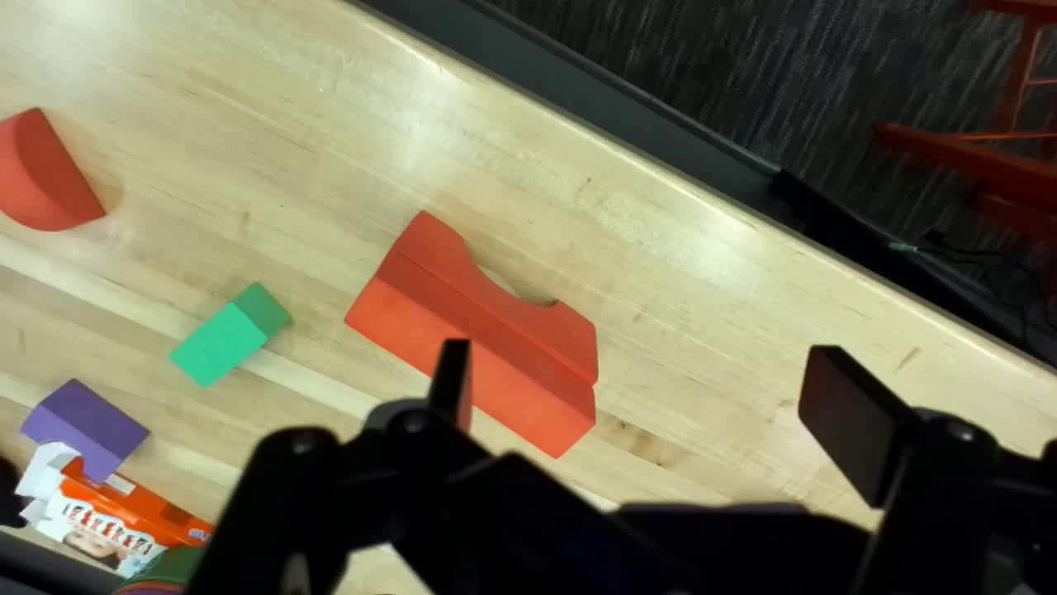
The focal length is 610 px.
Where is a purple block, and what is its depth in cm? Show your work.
Location: (87, 426)
Edge pixels: (42, 401), (124, 459)
Size in pixels = √((124 − 42)² + (459 − 401)²) = 100 px
Actual size ≈ 7.5 cm
Distance from the camera = focal length × actual size ÷ size in pixels = 610 × 7.5 ÷ 100 = 45.8 cm
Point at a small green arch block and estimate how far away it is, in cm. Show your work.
Location: (221, 343)
Edge pixels: (186, 374), (275, 299)
Size in pixels = √((275 − 186)² + (374 − 299)²) = 116 px
Actual size ≈ 8.3 cm
Distance from the camera = focal length × actual size ÷ size in pixels = 610 × 8.3 ÷ 116 = 43.6 cm
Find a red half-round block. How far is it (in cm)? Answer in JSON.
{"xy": [45, 177], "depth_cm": 39.5}
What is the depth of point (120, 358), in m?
0.49
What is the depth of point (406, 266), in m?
0.34
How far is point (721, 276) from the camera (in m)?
0.43
